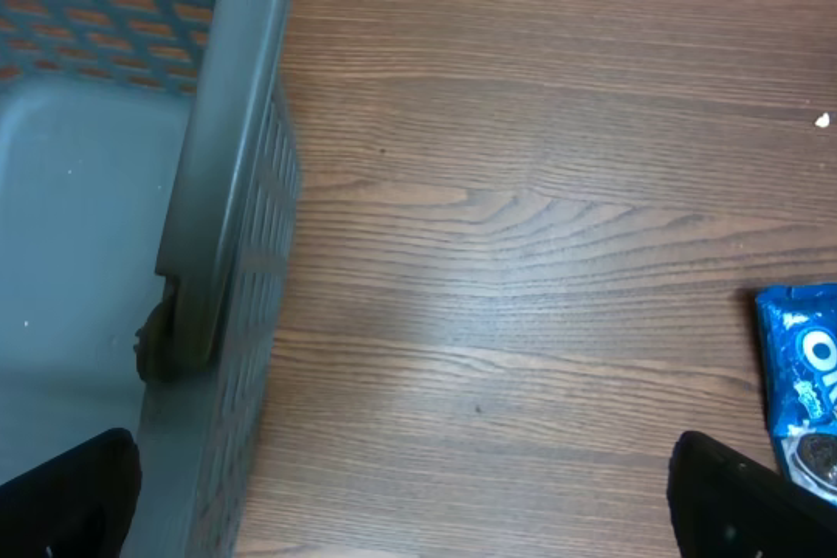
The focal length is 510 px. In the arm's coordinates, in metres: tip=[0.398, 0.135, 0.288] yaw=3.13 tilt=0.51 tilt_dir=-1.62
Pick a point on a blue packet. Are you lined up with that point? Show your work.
Blue packet: pixel (814, 439)
Spot straight below the gripper: (389, 343)
Error right in the picture ≈ 0.315 m
Error up in the picture ≈ -0.065 m
Picture right, in the arm's axes = (cos(yaw), sin(yaw)) = (cos(3.13), sin(3.13)) = (-1.000, 0.012)
Picture up, in the arm's axes = (-sin(yaw), cos(yaw)) = (-0.012, -1.000)
Move = error right × picture right + error up × picture up = 0.315 × (-1.000, 0.012) + (-0.065) × (-0.012, -1.000) = (-0.314, 0.069) m
Goal = tip + move = (0.398, 0.135) + (-0.314, 0.069) = (0.084, 0.204) m
Length of the move = √((-0.314)² + 0.069²) = 0.321 m
Lined up (within 0.02 m)? 0.321 ≥ 0.02, so no
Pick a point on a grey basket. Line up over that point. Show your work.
Grey basket: pixel (101, 183)
Spot straight below the gripper: (389, 343)
Error right in the picture ≈ -0.224 m
Error up in the picture ≈ 0.121 m
Picture right, in the arm's axes = (cos(yaw), sin(yaw)) = (cos(3.13), sin(3.13)) = (-1.000, 0.012)
Picture up, in the arm's axes = (-sin(yaw), cos(yaw)) = (-0.012, -1.000)
Move = error right × picture right + error up × picture up = -0.224 × (-1.000, 0.012) + 0.121 × (-0.012, -1.000) = (0.223, -0.124) m
Goal = tip + move = (0.398, 0.135) + (0.223, -0.124) = (0.621, 0.011) m
Length of the move = √(0.223² + (-0.124)²) = 0.255 m
Lined up to begin with (within 0.02 m)? 0.255 ≥ 0.02, so no
